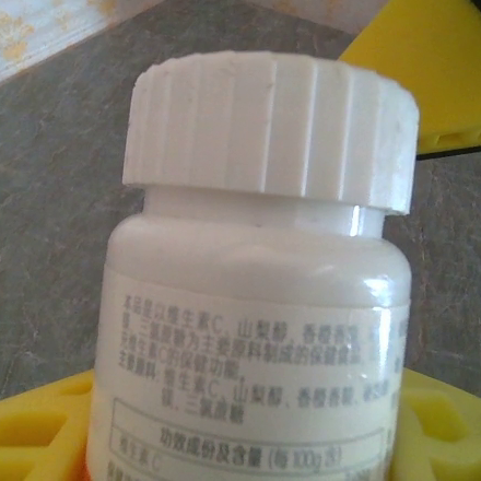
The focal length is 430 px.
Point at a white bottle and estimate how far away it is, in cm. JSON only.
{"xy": [256, 294], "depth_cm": 5.0}
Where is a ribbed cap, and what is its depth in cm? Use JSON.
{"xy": [250, 122], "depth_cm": 5.2}
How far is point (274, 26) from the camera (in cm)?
56.7
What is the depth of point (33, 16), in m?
0.47
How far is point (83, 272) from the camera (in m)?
0.31
